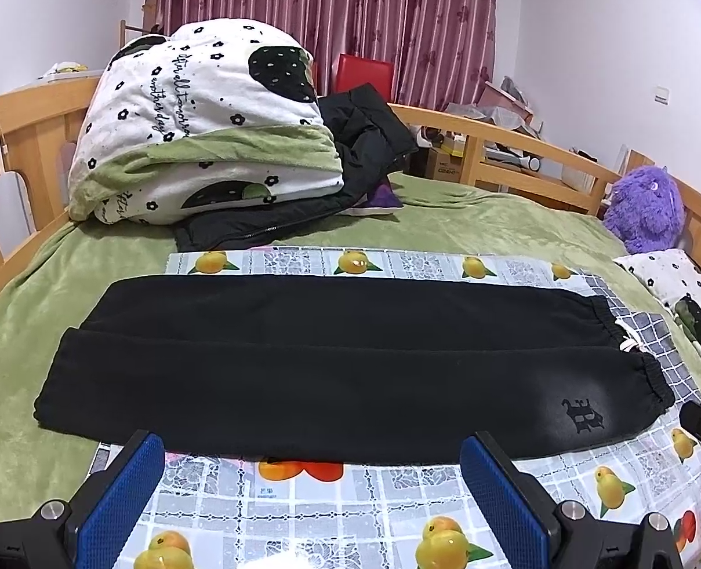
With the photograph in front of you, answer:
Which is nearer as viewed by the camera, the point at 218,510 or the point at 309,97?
the point at 218,510

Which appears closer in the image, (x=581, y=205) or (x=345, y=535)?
(x=345, y=535)

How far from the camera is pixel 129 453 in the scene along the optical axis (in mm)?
81

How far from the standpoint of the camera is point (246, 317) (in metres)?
0.477

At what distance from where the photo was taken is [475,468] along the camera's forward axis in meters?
0.099

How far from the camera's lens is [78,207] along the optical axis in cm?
64.0

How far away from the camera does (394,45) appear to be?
2.017 meters

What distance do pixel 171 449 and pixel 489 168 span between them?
125.9 cm

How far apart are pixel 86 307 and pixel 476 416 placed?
59.4 centimetres

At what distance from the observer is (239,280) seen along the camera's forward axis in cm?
53.8

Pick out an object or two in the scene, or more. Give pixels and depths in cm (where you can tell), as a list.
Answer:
- fruit-print plastic sheet (319, 556): 23.3 cm
- black jacket (365, 150): 80.8 cm
- wooden rail (0, 162)
- folded quilt (203, 127): 60.1 cm

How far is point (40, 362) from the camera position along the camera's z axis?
1.156 ft

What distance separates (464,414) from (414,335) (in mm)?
147

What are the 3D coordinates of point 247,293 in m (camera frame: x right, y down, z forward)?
(-0.152, 0.012, 0.517)

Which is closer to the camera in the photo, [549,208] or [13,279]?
[13,279]

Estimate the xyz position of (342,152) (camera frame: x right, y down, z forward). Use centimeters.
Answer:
(-1.2, -31.3, 80.6)

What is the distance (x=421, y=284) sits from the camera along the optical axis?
23.53 inches

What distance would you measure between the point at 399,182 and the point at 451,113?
1.562 metres
